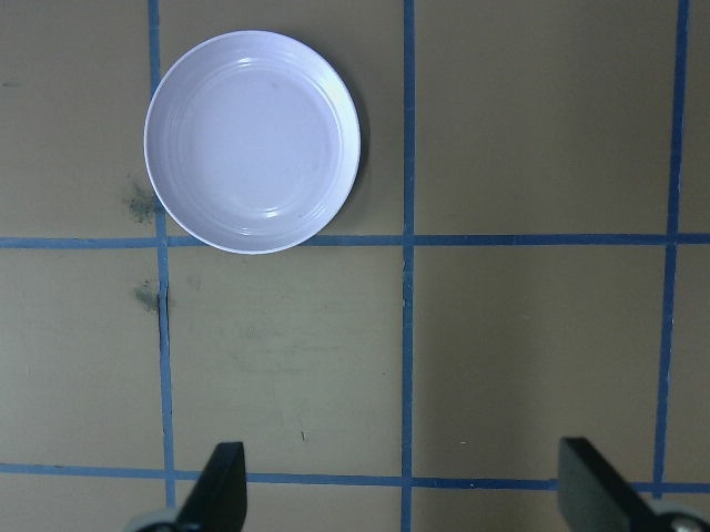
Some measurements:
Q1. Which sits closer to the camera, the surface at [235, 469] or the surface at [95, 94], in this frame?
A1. the surface at [235, 469]

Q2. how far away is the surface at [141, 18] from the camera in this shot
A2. ~48.7 cm

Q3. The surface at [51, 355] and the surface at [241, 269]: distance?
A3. ~21.9 cm

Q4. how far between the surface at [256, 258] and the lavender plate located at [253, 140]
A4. ~11.3 cm

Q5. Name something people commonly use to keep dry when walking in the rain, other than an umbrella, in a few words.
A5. A waterproof raincoat

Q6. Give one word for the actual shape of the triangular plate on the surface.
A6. Round

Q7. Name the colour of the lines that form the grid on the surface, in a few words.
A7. Blue

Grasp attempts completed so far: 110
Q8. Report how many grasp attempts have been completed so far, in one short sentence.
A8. So far, 110 grasp attempts have been completed.

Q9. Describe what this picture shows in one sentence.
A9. An empty plate sits on a tan surface marked with a grid of tape lines, with the dark tips of a gripper visible at the bottom edge.

